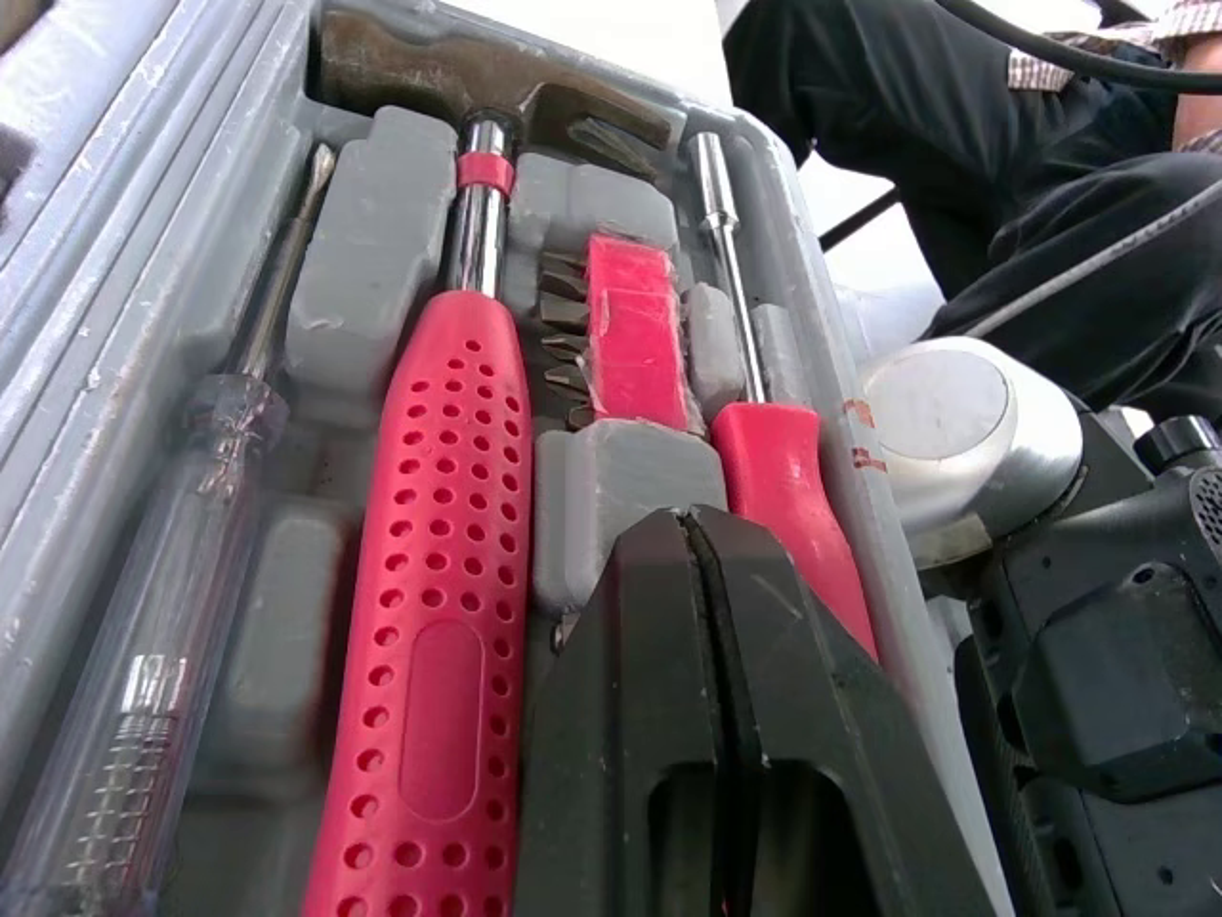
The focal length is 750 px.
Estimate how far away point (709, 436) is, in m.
0.12
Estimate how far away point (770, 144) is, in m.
0.17
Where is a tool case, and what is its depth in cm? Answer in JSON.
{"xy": [163, 123], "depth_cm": 11.3}
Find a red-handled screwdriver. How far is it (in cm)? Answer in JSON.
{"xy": [417, 839], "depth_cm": 7.2}
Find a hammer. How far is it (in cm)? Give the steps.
Location: (447, 77)
Edge pixels: (321, 51), (668, 133)
Span in the image = √((668 − 321)² + (133 − 51)²) = 357 px
Real span ≈ 7.4 cm
Distance from the camera = focal length × real span ÷ span in the image = 750 × 7.4 ÷ 357 = 15.5 cm
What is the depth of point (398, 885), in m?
0.07
